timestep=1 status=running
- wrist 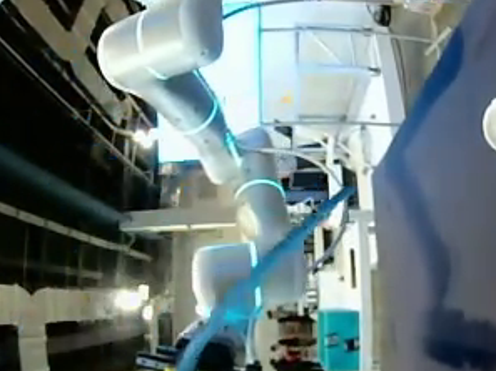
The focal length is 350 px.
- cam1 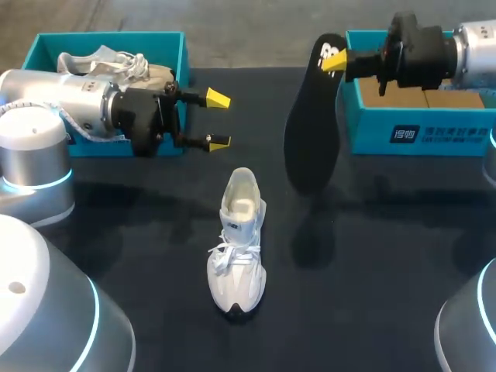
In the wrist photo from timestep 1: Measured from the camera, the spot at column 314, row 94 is 3.93 metres away.
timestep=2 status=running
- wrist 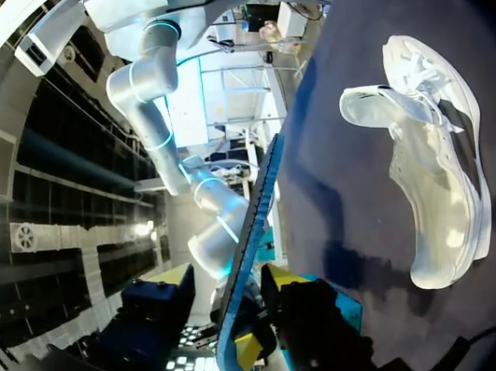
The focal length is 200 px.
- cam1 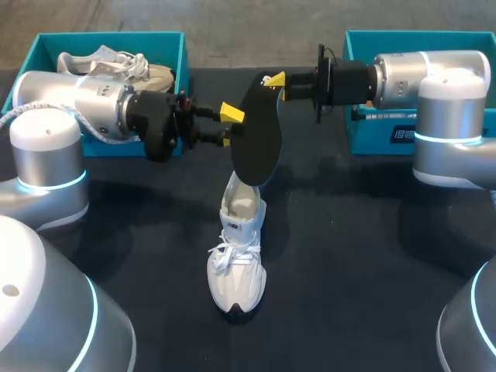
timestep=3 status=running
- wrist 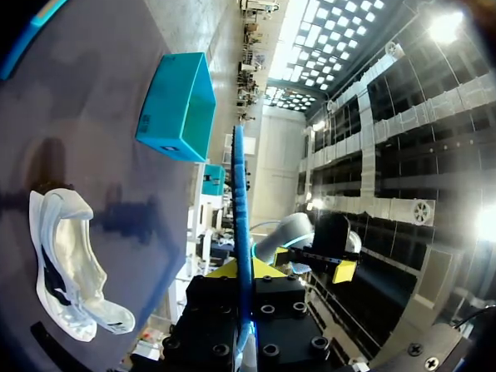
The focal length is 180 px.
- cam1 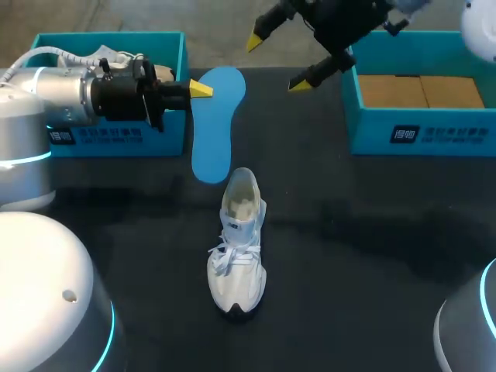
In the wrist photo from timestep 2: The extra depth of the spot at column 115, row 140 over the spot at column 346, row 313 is 4.09 metres.
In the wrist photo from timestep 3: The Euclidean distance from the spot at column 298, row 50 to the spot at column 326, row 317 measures 9.54 metres.
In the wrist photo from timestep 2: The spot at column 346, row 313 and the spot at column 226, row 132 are 4.30 metres apart.
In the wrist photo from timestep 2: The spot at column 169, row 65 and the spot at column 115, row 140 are 5.36 metres apart.
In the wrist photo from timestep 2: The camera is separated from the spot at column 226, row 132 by 4.31 metres.
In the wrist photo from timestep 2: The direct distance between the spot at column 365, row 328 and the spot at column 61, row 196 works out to 4.61 metres.
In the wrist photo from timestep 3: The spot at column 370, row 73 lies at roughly 4.06 metres from the camera.
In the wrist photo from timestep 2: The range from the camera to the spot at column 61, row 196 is 2.64 metres.
